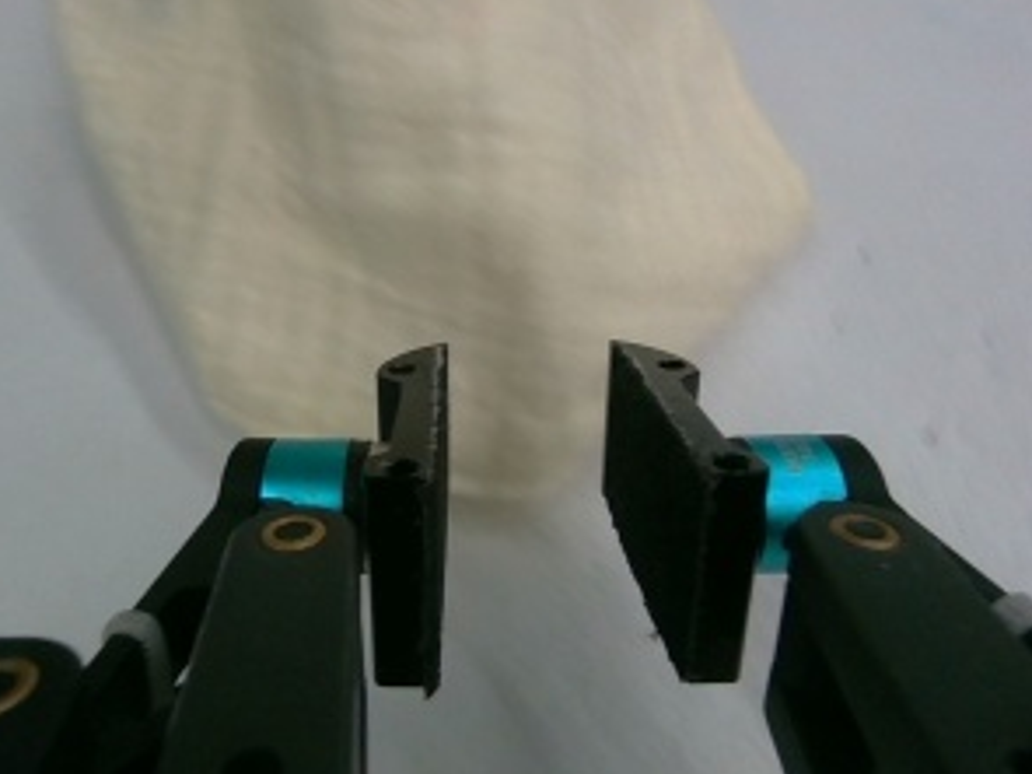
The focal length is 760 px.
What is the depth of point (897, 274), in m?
0.159
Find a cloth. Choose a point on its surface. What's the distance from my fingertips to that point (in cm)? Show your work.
Where the fingertips would meet: pixel (510, 425), depth ≈ 11.2 cm
Cloth: pixel (411, 173), depth ≈ 18.4 cm
Ahead = object depth − fingertip depth = 18.4 − 11.2 = 7.2 cm
Right of the fingertips ≈ -1.8 cm
Down from the fingertips ≈ -5.7 cm
Distance = √(ahead² + right² + down²) = √(7.2² + (-1.8)² + (-5.7)²) = 9.4 cm
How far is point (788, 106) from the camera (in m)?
0.185
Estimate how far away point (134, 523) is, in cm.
14.7
